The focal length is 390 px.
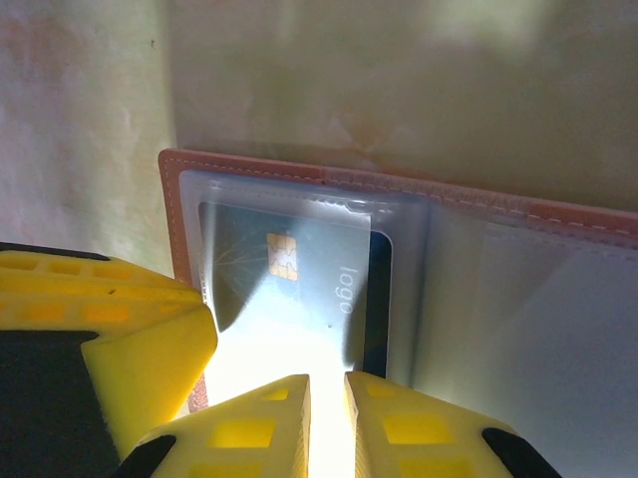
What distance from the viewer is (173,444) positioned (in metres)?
0.061

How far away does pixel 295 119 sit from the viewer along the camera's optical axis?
0.092 metres

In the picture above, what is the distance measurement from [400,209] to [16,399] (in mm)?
81

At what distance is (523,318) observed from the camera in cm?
7.6

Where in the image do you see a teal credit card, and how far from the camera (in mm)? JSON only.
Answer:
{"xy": [289, 269], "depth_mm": 98}

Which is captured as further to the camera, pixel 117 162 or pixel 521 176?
pixel 117 162

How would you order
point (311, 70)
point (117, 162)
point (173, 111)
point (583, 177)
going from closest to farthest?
point (583, 177), point (311, 70), point (173, 111), point (117, 162)

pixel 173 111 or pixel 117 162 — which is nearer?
pixel 173 111

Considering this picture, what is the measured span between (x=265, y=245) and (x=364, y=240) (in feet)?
0.095

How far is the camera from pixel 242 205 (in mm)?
101

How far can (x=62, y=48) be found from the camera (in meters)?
0.136

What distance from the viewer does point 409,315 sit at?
8.6 cm

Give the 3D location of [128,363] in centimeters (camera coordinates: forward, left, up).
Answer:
(8.1, 4.1, -2.6)

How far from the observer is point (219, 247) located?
11.1 cm

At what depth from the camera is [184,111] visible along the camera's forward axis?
112 mm

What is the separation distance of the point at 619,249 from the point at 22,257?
141 mm

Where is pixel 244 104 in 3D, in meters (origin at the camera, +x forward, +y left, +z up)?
(0.099, 0.020, 0.035)

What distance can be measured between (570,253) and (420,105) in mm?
39
